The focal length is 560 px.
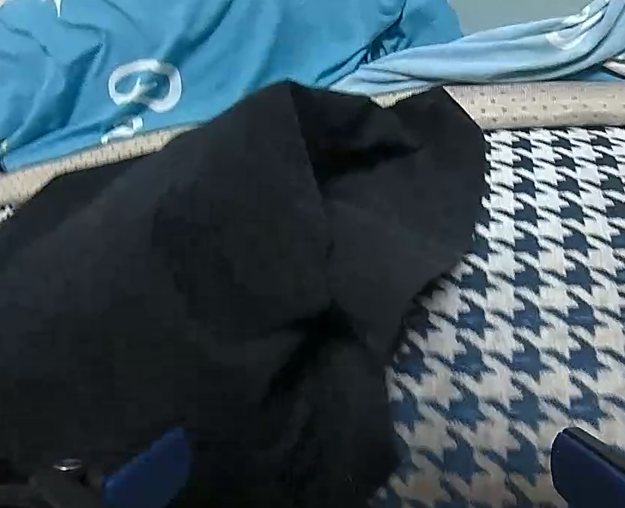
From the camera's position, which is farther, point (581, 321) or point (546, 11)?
point (546, 11)

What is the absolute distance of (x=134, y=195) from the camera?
0.643 ft

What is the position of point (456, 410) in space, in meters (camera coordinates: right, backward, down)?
(0.059, -0.217, 0.064)

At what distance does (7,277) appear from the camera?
0.207m

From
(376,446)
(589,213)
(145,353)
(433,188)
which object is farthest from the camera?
(433,188)

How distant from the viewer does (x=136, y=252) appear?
0.172m

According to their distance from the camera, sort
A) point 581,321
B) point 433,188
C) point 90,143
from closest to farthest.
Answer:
point 581,321, point 433,188, point 90,143

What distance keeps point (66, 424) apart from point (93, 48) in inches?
14.27

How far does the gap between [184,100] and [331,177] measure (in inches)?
7.57

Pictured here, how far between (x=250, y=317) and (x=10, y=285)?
0.344ft

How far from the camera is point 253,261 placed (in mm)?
175

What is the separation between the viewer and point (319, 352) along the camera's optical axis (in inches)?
8.49

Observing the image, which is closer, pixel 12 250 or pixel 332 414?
pixel 332 414

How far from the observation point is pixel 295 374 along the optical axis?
20.6 cm

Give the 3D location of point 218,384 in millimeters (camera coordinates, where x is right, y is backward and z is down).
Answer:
(-31, -175, 42)

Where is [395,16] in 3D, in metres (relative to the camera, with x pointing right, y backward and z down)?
(0.053, -0.352, -0.162)

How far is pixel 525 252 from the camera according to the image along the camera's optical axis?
262mm

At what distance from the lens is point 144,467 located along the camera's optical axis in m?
0.106

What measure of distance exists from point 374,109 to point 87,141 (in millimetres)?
285

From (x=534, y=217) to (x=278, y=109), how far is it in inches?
5.68

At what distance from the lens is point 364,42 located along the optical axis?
0.371 m

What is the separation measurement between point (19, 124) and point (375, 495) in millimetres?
482

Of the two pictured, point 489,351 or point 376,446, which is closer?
point 376,446
